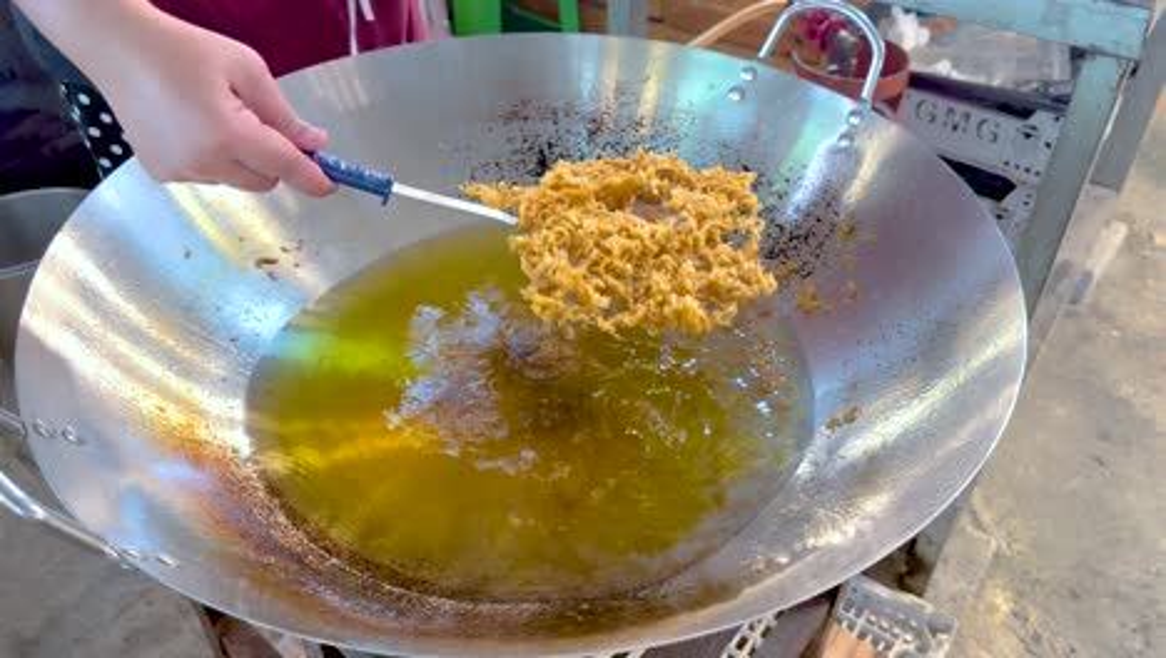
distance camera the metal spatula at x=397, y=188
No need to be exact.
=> 34 in
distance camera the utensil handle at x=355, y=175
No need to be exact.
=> 33 in
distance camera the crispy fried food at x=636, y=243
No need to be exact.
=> 36 in
